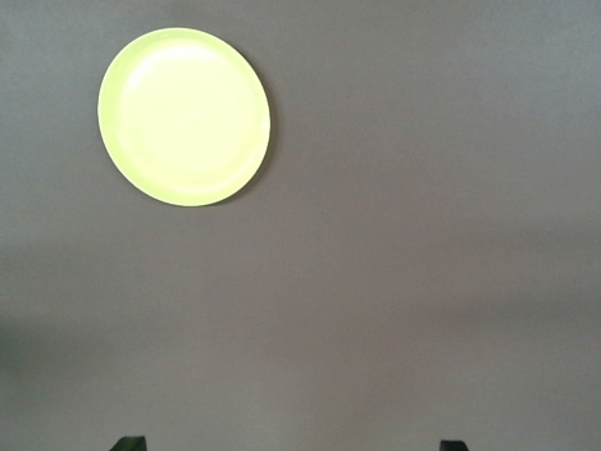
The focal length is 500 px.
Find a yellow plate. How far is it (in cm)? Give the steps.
Pixel: (183, 115)
Endpoints: (183, 28), (183, 205)
Span in the image = 205 − 28 = 177 px
True span ≈ 18.7 cm
Distance from the camera = focal length × true span ÷ span in the image = 500 × 18.7 ÷ 177 = 52.8 cm
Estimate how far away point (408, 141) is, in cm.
56.3
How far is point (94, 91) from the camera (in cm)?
54.4
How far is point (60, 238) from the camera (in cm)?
59.5
